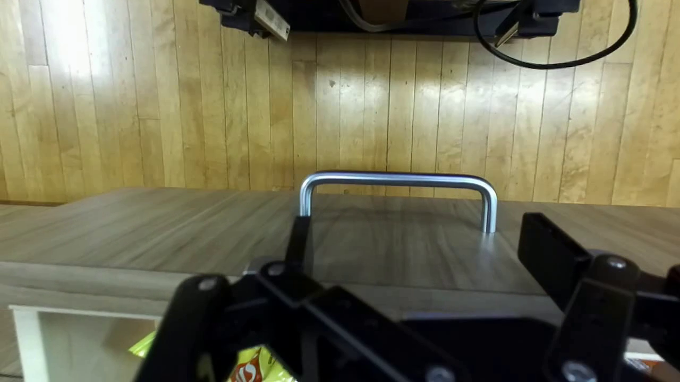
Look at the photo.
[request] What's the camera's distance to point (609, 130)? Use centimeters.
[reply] Approx. 86.8 cm.
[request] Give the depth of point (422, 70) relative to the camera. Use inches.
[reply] Approx. 34.9 in.
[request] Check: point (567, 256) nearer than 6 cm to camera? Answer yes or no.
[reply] No.
